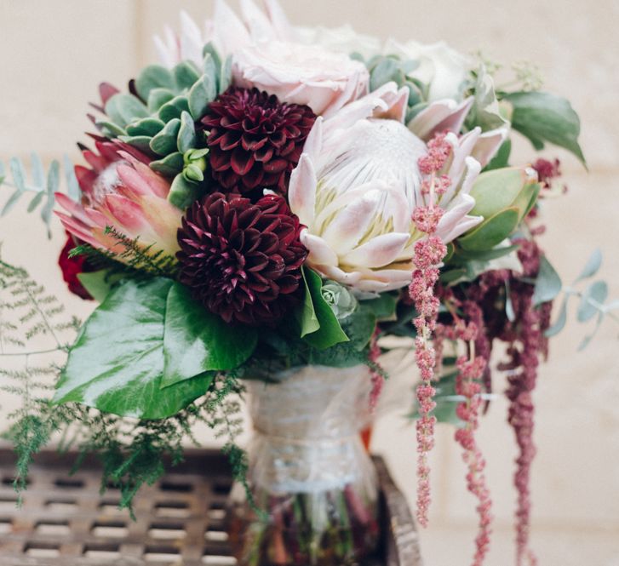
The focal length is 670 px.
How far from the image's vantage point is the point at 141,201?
0.42 meters

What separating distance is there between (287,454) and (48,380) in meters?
0.67

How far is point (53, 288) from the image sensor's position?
1.06m

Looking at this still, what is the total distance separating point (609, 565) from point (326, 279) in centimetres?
89

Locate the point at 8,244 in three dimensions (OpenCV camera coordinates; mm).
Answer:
(-461, -59, 1022)

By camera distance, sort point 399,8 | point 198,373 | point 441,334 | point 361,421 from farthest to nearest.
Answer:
1. point 399,8
2. point 361,421
3. point 441,334
4. point 198,373

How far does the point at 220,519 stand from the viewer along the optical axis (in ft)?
2.10

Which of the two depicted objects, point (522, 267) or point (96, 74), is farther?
point (96, 74)

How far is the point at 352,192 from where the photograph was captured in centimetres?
40

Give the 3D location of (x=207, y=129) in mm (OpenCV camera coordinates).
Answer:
(-68, -102, 442)

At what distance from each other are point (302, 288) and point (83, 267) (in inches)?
7.3

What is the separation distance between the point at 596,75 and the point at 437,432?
0.58m

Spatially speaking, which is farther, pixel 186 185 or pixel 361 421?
pixel 361 421

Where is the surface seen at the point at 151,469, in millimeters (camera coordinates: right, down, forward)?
(-112, 133, 474)

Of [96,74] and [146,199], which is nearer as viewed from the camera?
[146,199]

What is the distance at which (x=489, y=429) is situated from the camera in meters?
1.05

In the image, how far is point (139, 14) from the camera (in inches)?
37.6

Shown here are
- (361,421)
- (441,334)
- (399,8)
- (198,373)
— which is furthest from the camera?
(399,8)

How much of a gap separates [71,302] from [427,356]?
0.79 metres

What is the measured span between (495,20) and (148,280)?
72 cm

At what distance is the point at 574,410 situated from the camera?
1.04 m

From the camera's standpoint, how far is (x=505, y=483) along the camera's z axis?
3.49 feet

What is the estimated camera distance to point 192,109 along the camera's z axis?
45 centimetres
